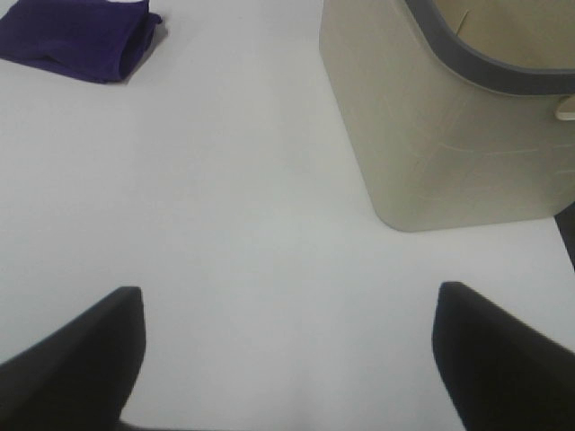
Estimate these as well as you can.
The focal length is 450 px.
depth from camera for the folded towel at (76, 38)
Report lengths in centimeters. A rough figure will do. 53 centimeters
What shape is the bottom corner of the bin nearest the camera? Rounded
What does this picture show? A white surface with a folded dark blue cloth and a beige bin with a dark rim, seen between two dark, blurry gripper fingers.
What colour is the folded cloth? The folded cloth is dark navy blue.
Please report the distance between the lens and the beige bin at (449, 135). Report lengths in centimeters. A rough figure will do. 30 centimeters
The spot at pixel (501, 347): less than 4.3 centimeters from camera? no
